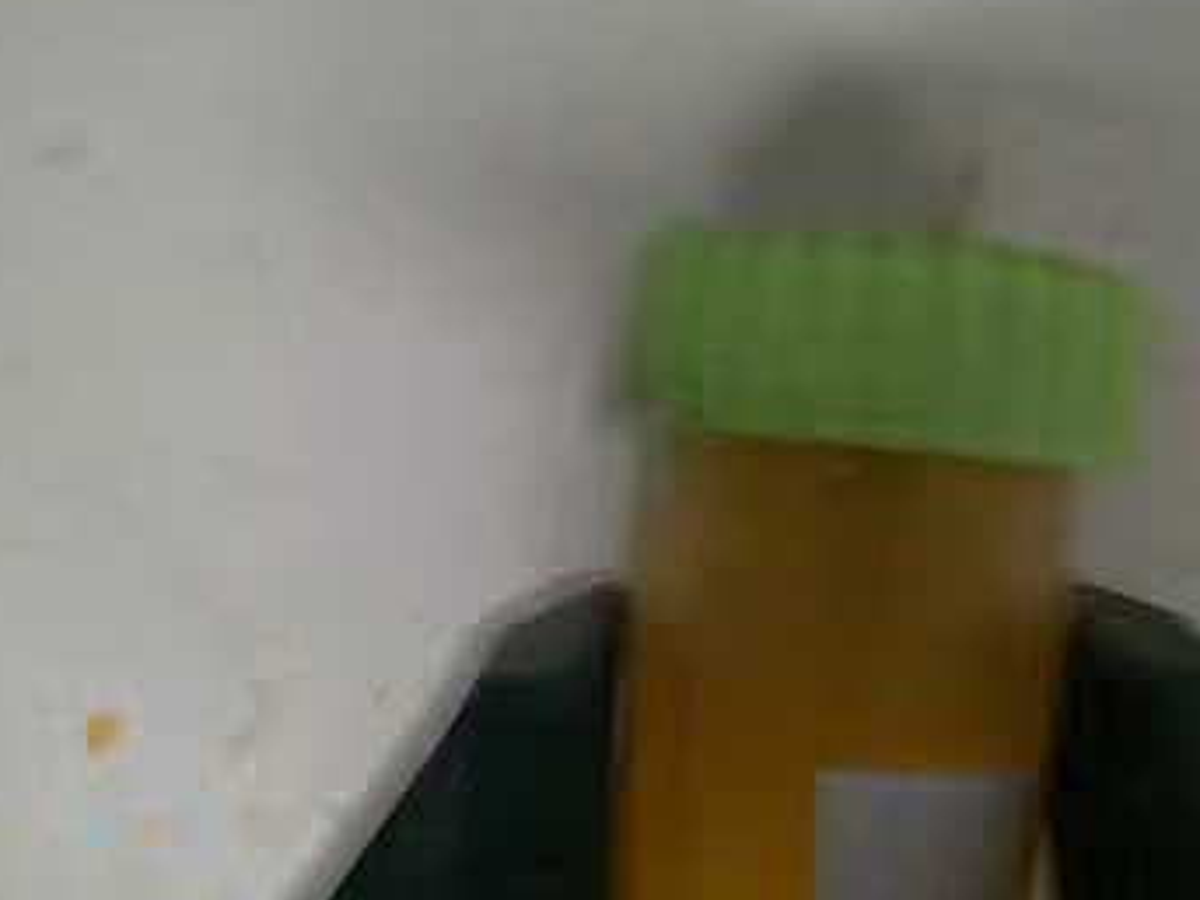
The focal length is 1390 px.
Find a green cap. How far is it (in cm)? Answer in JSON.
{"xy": [918, 344], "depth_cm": 7.6}
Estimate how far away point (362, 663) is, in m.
0.114
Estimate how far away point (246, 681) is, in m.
0.116
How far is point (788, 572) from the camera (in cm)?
8.0
